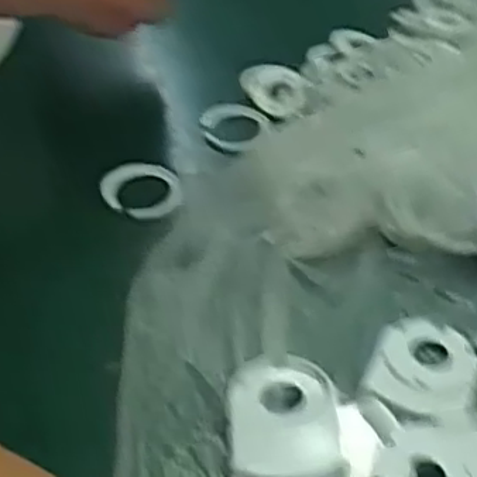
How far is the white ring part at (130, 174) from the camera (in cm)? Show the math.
Endpoints: (99, 191), (181, 191)
True size ≈ 5.4 cm
Size in the image = 181 - 99 = 82 px
Focal length ≈ 900 px
Depth = focal length · true size / size in the image = 900 · 5.4 / 82 = 59.3 cm
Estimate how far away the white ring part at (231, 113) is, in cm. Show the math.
Endpoints: (199, 123), (271, 123)
True size ≈ 5.3 cm
Size in the image = 271 - 199 = 72 px
Depth = focal length · true size / size in the image = 900 · 5.3 / 72 = 66.2 cm
